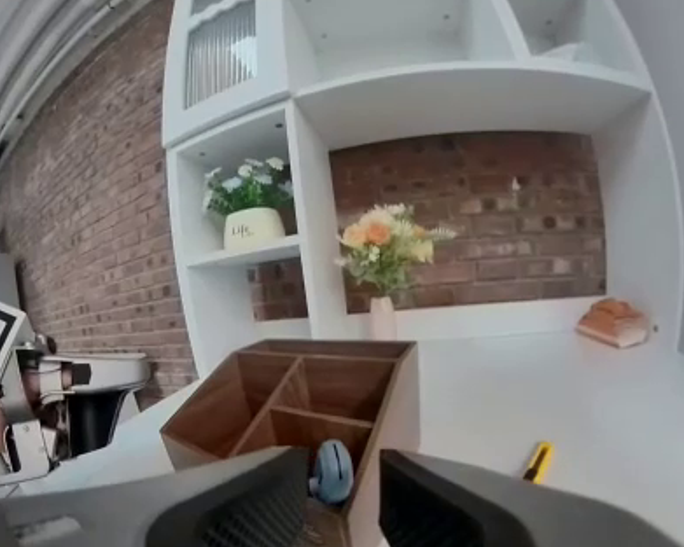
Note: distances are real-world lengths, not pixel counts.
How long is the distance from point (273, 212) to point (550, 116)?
0.657m

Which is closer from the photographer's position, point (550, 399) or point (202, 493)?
point (202, 493)

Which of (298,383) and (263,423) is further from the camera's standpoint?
(298,383)

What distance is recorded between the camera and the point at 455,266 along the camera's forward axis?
2.234ft

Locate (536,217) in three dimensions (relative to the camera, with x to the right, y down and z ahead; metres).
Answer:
(0.525, -0.168, 0.631)

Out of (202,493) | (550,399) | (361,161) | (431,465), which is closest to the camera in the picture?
(202,493)

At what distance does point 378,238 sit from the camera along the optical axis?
16.91 inches

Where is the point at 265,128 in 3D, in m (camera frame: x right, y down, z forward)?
(-0.148, -0.287, 0.487)

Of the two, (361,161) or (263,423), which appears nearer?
(263,423)

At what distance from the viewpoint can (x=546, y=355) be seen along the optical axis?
15.99 inches

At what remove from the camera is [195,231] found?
53.5 centimetres

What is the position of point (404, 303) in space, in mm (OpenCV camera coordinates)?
(174, 80, 711)

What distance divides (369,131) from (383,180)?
0.151 meters

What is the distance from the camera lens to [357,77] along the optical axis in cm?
41.0

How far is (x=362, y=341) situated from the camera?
25.7 centimetres

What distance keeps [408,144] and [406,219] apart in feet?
1.167

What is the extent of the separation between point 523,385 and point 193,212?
0.696 metres

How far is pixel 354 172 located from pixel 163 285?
78.8 centimetres

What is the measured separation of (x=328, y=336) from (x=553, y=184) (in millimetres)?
731

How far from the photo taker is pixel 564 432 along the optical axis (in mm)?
205

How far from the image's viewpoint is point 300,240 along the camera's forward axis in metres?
0.435

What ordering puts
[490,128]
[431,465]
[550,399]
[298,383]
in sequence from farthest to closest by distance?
[490,128], [550,399], [298,383], [431,465]

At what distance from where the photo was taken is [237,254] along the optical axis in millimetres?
468
